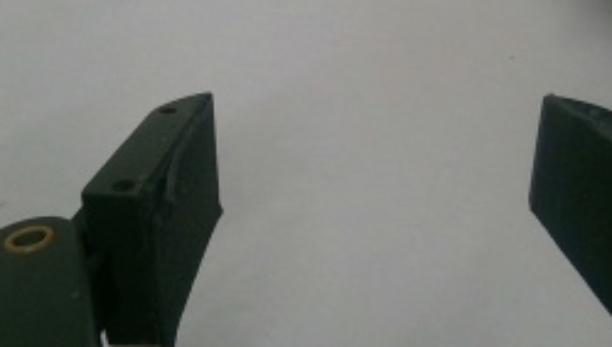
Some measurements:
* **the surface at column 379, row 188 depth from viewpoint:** 20.0 cm
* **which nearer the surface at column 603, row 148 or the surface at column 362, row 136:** The surface at column 603, row 148
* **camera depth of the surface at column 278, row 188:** 18.5 cm
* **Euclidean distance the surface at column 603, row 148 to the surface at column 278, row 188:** 11.5 cm
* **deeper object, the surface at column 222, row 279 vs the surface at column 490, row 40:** The surface at column 490, row 40
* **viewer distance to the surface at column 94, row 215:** 7.1 cm
